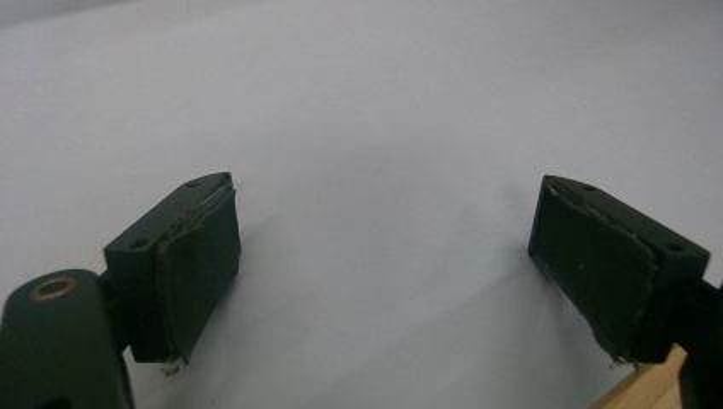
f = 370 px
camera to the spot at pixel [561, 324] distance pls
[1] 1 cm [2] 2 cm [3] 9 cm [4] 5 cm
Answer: 3
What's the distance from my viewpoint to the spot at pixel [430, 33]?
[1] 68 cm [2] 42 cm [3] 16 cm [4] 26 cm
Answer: 3
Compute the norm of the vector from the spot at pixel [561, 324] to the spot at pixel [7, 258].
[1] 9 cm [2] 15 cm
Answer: 2
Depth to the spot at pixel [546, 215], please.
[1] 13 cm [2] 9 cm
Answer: 2
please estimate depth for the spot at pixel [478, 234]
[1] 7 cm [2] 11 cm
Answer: 2
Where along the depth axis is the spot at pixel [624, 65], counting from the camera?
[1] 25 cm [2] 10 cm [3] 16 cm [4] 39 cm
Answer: 3
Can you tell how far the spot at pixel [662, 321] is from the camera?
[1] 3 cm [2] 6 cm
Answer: 2
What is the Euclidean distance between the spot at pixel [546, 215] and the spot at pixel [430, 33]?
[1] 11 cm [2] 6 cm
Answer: 1
